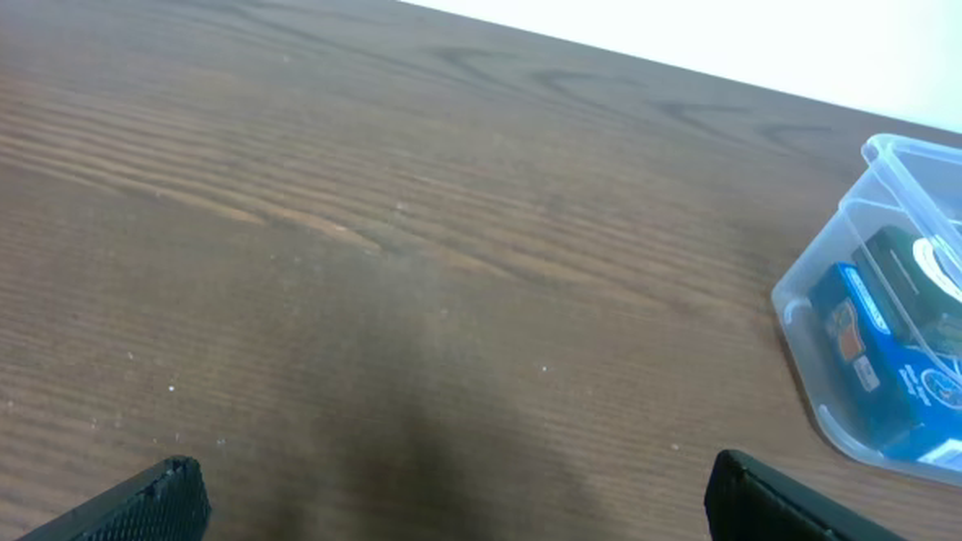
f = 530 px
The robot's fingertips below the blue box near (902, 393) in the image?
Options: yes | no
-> yes
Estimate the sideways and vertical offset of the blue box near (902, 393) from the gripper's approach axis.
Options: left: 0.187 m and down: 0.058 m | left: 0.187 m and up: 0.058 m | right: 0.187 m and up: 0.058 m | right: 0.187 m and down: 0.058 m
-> right: 0.187 m and down: 0.058 m
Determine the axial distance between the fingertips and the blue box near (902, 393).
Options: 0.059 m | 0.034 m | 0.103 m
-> 0.103 m
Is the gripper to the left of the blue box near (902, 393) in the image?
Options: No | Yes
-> Yes
